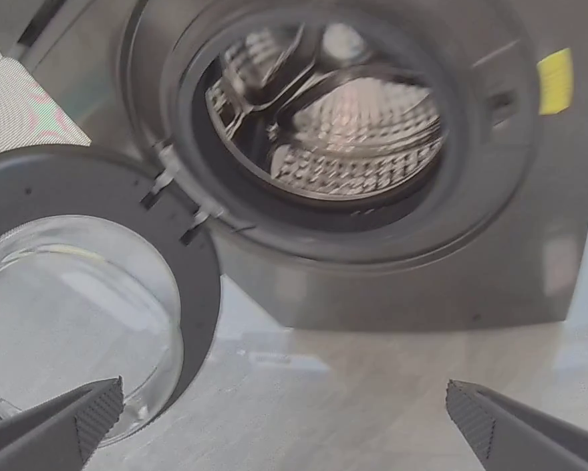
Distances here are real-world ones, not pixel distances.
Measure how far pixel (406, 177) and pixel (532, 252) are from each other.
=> 0.191 metres
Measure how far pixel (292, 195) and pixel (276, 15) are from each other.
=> 0.294 metres
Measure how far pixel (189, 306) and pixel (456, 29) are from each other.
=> 0.460 metres
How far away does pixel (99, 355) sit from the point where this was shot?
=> 1.036 metres
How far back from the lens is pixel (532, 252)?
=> 0.392 metres
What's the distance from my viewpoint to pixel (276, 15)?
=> 0.249 metres
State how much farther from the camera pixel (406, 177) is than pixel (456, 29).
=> 0.231 metres
